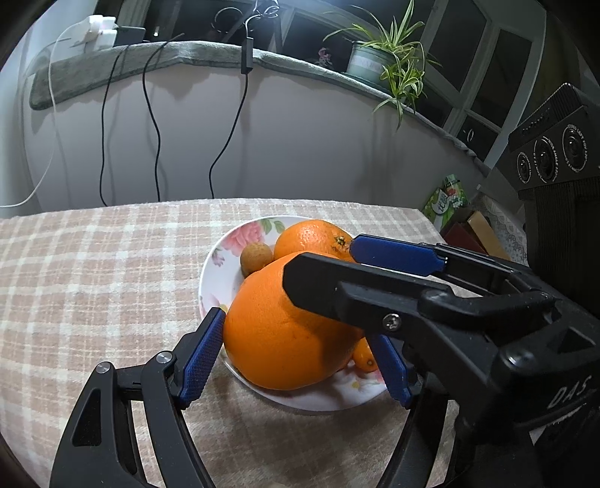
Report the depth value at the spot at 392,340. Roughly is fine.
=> About 0.08 m.
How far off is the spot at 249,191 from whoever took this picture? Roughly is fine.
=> 0.49 m, roughly.
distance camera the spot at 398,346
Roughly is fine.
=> Estimated at 0.08 m.
